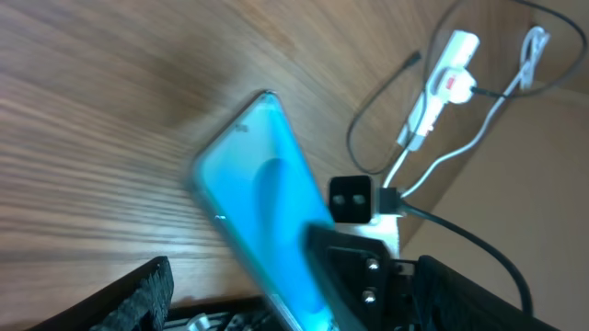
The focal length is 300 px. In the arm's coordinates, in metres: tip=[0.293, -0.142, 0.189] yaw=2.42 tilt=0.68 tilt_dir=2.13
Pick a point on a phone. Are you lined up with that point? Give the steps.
Phone: at (254, 188)
Spot straight below the gripper: (131, 81)
Offset right in the image ≈ 0.018 m
Offset up in the image ≈ -0.011 m
Image right, in the arm's axes = (cos(yaw), sin(yaw)) = (cos(2.42), sin(2.42)) = (-0.751, 0.661)
Image up, in the arm's axes = (-sin(yaw), cos(yaw)) = (-0.661, -0.751)
Move = offset right * image right + offset up * image up = 0.018 * (-0.751, 0.661) + (-0.011) * (-0.661, -0.751) = (-0.006, 0.020) m
Target = tip + move = (0.293, -0.142) + (-0.006, 0.020) = (0.287, -0.122) m
Distance to move = sqrt((-0.006)^2 + 0.020^2) = 0.021 m
Lined up (within 0.02 m)? 0.021 >= 0.02, so no
